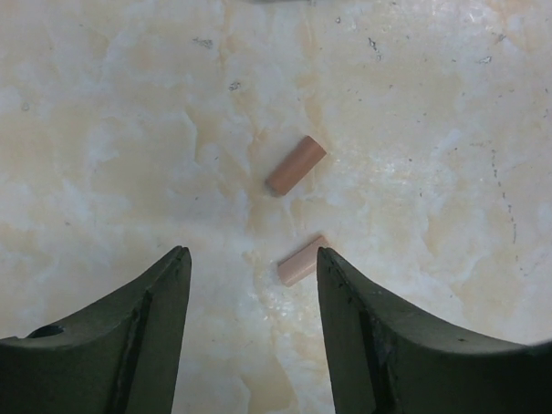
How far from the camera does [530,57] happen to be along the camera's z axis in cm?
18.9

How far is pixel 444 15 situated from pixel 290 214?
0.387 ft

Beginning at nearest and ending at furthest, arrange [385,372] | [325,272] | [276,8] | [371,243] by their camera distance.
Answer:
[385,372] → [325,272] → [276,8] → [371,243]

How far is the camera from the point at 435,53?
0.621 ft

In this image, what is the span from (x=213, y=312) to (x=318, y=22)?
157 mm

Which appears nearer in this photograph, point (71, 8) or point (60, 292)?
point (71, 8)

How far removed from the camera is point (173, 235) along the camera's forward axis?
0.206m

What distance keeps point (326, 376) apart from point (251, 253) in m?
0.082

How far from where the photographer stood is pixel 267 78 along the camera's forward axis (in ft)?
0.630

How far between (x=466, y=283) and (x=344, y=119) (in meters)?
0.106

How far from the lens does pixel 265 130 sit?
19.6 cm

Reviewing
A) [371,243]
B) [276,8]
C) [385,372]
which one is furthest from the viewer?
[371,243]

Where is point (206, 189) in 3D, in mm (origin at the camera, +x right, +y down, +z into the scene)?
(-36, -9, 202)

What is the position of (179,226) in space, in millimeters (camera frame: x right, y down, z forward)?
(-51, 10, 206)

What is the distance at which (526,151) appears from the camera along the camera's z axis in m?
0.197

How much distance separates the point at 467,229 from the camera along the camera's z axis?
205 millimetres

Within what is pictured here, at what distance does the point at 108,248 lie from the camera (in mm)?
208

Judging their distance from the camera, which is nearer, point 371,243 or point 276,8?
point 276,8

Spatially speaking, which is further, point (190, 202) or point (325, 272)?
point (190, 202)

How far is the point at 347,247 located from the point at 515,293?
9.1cm

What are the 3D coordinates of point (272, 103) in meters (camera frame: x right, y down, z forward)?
(-0.002, -0.051, 0.194)

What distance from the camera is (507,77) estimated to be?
0.191m

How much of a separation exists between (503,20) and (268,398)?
226 millimetres
